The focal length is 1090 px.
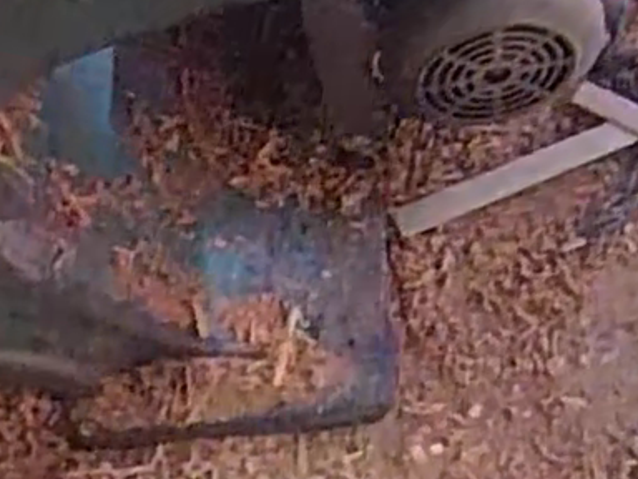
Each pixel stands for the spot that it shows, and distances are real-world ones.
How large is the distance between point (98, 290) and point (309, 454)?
10.31 inches

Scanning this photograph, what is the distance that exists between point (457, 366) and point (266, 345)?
19.9cm

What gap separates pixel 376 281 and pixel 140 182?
24.5 cm

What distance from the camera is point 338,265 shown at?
1069mm

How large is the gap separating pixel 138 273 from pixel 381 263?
24.7 centimetres

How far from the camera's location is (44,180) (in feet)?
2.886

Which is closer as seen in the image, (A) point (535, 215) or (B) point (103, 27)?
(B) point (103, 27)

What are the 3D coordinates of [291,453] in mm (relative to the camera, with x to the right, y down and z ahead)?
(-25, 201, 1031)

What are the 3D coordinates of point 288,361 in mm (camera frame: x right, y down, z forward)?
(-28, 113, 1009)

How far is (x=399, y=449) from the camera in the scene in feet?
3.410

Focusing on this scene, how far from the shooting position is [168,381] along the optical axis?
99.7cm

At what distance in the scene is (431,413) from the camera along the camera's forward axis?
105.4cm

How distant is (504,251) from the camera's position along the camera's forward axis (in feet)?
3.740

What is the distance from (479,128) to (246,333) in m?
0.363

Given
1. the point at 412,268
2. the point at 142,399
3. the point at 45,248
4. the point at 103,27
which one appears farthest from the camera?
the point at 412,268

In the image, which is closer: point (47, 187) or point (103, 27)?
point (103, 27)

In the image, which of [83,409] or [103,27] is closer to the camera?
[103,27]

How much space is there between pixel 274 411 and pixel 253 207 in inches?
8.01

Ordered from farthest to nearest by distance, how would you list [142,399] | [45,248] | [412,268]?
1. [412,268]
2. [142,399]
3. [45,248]

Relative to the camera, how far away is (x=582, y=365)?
3.523 ft

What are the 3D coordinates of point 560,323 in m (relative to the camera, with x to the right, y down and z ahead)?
(0.246, 0.086, 1.094)

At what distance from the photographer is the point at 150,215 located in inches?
39.43

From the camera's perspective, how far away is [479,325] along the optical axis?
1.104 meters
